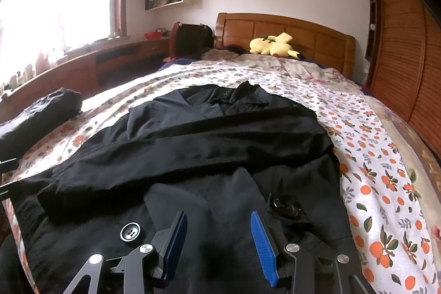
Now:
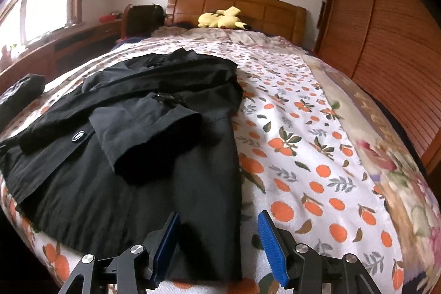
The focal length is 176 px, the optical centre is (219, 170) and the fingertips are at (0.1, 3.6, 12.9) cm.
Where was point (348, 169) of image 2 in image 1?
[425, 271]
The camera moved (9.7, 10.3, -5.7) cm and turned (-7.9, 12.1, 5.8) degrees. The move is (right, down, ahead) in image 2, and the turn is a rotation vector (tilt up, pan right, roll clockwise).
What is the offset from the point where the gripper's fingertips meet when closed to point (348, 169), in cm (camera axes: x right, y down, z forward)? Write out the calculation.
Same point in image 1: (425, 271)
Lens distortion: too large to triangulate
Depth by eye ≈ 20.7 cm
Right of the camera ≈ 18.9 cm
Down from the camera ≈ -0.3 cm
Offset = (right, down, depth) - fingertips = (18.9, -0.3, 20.7) - (0.1, 3.6, 12.9) = (18.8, -3.9, 7.8) cm
Between the fingers? no
